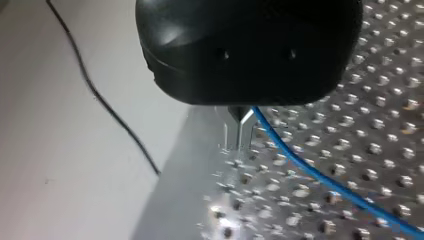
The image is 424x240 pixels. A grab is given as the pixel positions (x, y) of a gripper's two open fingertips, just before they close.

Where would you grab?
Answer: [[253, 124], [337, 197]]

